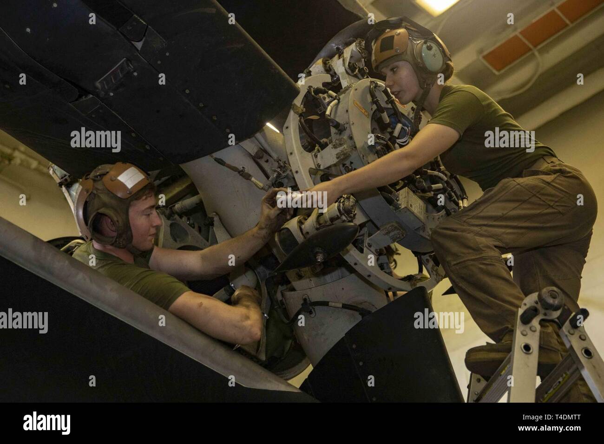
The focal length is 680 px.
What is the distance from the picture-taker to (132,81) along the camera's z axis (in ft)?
8.24

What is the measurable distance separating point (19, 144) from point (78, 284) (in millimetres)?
3438

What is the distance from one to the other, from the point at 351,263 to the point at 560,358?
2.92 ft

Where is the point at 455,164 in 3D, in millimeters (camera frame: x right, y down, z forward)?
(630, -237, 2807)

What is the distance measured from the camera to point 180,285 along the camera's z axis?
230cm

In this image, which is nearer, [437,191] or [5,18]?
[5,18]

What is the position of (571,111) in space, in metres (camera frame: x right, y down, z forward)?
(2.08, -0.85, 5.29)

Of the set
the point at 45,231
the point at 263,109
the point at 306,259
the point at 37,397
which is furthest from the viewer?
the point at 45,231

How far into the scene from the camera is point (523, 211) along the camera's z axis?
2400mm

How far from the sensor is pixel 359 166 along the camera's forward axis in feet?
8.82

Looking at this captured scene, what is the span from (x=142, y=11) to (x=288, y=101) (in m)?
0.66

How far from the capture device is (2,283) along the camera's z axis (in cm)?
165

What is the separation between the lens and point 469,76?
5.59 m

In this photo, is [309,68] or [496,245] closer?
[496,245]

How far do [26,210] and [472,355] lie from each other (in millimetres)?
3493

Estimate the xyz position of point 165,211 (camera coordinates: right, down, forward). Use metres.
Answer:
(-0.60, -0.05, 3.00)

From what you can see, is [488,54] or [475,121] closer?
[475,121]

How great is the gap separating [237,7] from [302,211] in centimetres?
122

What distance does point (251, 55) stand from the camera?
2.55 meters

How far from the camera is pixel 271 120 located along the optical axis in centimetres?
278

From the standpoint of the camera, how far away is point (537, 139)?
5465 millimetres

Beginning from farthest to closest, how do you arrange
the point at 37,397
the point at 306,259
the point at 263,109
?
the point at 263,109, the point at 306,259, the point at 37,397

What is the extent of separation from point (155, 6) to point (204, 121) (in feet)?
1.58
